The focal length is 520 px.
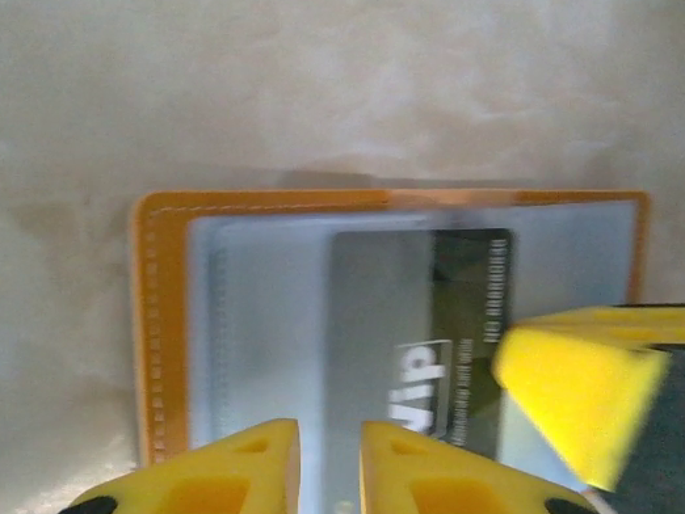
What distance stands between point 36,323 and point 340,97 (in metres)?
0.079

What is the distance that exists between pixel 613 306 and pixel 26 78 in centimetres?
15.6

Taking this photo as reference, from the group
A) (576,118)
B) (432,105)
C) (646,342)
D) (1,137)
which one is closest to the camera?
(1,137)

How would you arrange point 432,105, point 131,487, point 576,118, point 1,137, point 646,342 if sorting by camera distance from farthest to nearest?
point 576,118 → point 432,105 → point 646,342 → point 1,137 → point 131,487

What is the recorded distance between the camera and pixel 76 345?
0.098m

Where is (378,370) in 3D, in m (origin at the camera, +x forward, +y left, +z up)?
(0.122, -0.008, -0.027)

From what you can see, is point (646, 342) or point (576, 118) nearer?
point (646, 342)

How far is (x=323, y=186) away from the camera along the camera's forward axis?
120mm

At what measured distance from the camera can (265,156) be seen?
0.366ft

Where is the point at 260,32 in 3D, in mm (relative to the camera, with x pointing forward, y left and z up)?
(107, 17, 47)

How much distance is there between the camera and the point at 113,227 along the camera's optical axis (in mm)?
98

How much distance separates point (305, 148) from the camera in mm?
116

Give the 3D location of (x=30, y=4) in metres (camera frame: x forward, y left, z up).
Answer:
(0.087, 0.054, 0.044)

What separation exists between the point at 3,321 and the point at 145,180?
0.036 meters

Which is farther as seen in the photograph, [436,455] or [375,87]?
[375,87]

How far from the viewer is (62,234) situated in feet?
0.308

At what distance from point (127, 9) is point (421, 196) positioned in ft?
0.245

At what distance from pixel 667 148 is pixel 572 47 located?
6.1 cm

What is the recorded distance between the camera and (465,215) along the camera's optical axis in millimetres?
130

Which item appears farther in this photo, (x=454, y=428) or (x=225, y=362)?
(x=454, y=428)

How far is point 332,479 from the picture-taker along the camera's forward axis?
12.0 cm

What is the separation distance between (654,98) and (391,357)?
0.438 ft

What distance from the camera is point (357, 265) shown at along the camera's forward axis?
0.379ft
